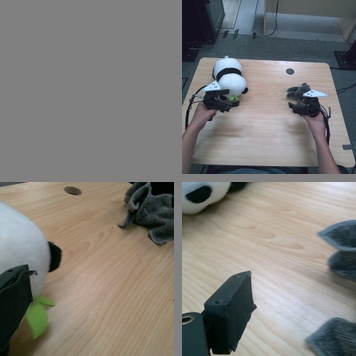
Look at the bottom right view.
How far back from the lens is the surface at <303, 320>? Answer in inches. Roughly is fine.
Somewhere near 7 in.
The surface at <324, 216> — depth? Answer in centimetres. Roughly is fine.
That's 26 cm.
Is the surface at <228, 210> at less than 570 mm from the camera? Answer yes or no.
Yes
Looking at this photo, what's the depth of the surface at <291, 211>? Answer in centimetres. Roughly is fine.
I'd estimate 29 cm.
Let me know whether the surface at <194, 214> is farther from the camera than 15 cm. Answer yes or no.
Yes
